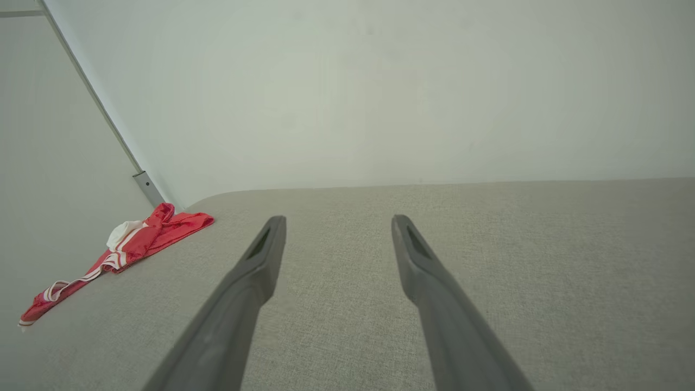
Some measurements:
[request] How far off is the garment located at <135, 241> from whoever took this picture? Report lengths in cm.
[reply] 41.3 cm or so.
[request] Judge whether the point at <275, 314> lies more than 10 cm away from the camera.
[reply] Yes.
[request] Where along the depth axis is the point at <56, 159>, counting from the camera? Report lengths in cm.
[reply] Looks like 71.1 cm.
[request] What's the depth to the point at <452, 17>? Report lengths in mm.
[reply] It's about 415 mm away.
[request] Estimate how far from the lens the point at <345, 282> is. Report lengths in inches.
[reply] Somewhere near 10.3 in.
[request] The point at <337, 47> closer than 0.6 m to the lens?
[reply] Yes.
